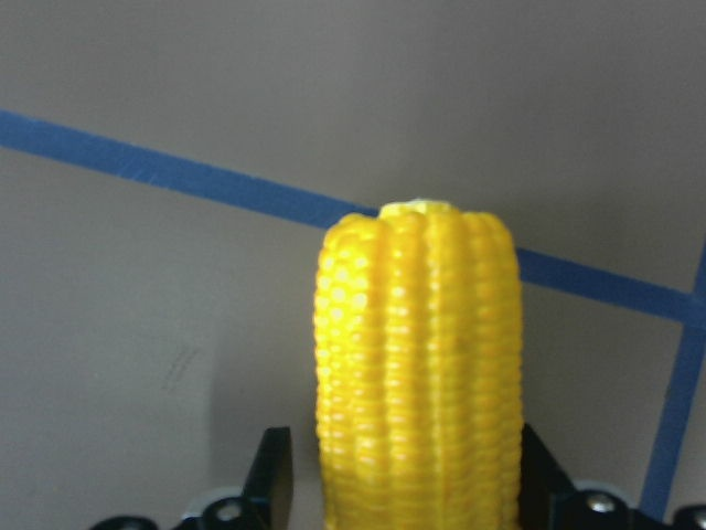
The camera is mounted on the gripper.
1. From the camera, how far is the surface at (528, 495)?
1) 6 centimeters
2) 11 centimeters
3) 2 centimeters
4) 3 centimeters
2
2. Between the surface at (43, 501) and the corn at (420, 363), how far is it?
1) 12 centimeters
2) 23 centimeters
1
3. Guess how far the corn at (420, 363) is from the lens.
1) 11 centimeters
2) 19 centimeters
1
4. dist the surface at (592, 491) to the surface at (622, 288)?
1) 8 centimeters
2) 4 centimeters
1
5. The surface at (246, 34) is how far from the camera?
1) 15 centimeters
2) 10 centimeters
1
6. Report the depth value at the surface at (333, 502).
1) 11 centimeters
2) 18 centimeters
3) 50 centimeters
4) 30 centimeters
1
7. is the surface at (592, 491) further away than 27 centimeters from cam
1) Yes
2) No
2
8. Along the viewing direction, how far away is the surface at (188, 278)?
1) 10 centimeters
2) 22 centimeters
3) 15 centimeters
4) 7 centimeters
3
